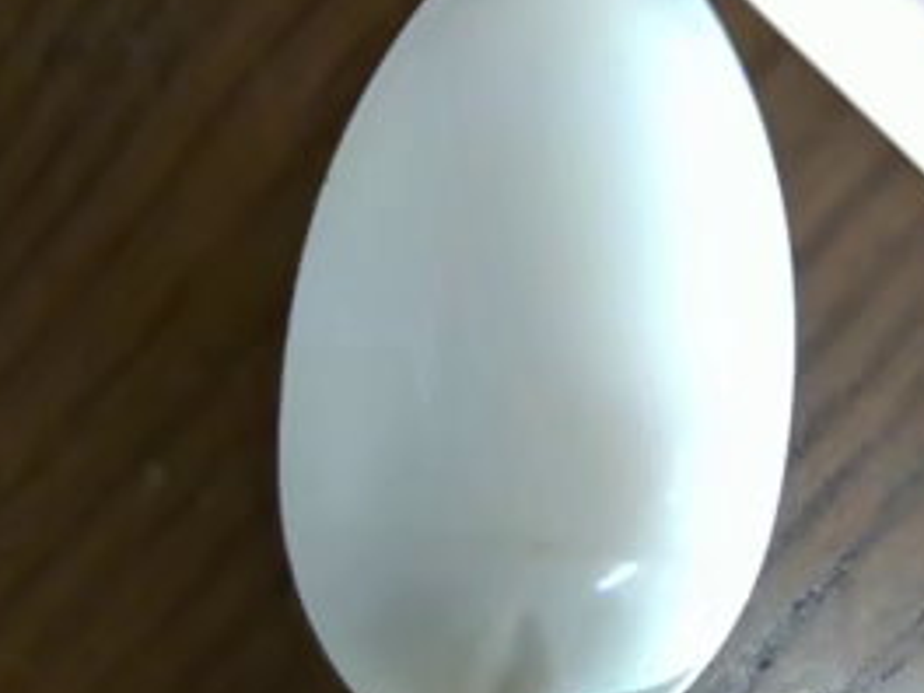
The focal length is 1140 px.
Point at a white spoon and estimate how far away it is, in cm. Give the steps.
Location: (540, 320)
Opposite edges: (286, 506), (768, 536)
Size in pixels = √((768 - 286)² + (536 - 506)²) = 483 px
Real size ≈ 3.7 cm
Depth = focal length × real size / size in pixels = 1140 × 3.7 / 483 = 8.7 cm
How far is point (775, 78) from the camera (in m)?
0.080
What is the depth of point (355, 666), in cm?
8.8
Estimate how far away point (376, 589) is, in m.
0.086
